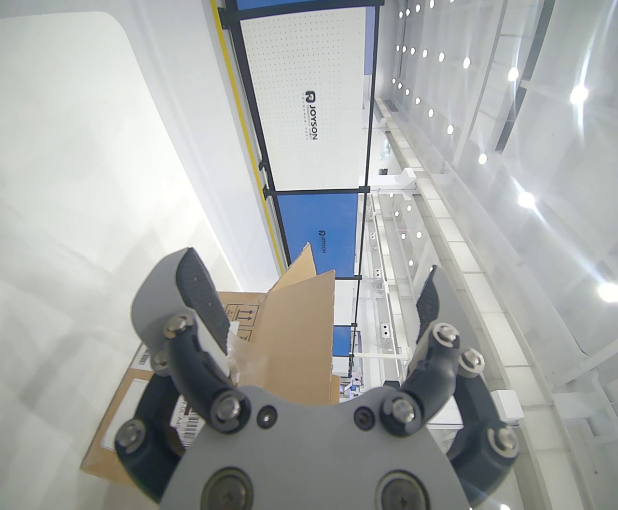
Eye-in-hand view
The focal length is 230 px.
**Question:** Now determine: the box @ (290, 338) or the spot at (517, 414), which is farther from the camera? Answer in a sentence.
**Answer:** Comparing the spot at (517, 414) and the box @ (290, 338), the more distant object is the spot at (517, 414).

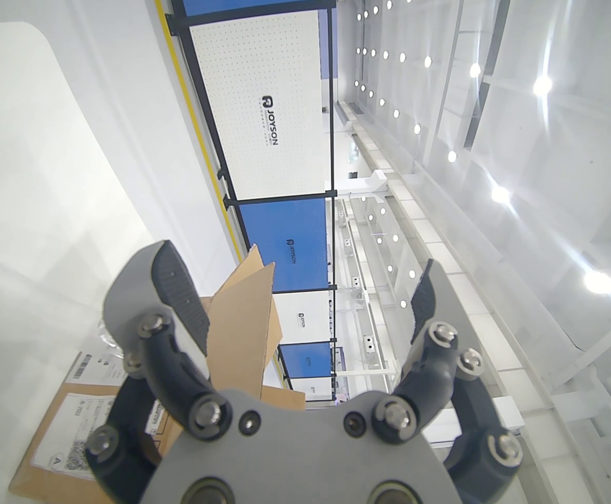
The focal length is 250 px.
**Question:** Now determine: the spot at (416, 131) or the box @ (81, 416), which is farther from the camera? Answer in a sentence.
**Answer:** Comparing the box @ (81, 416) and the spot at (416, 131), the more distant object is the spot at (416, 131).

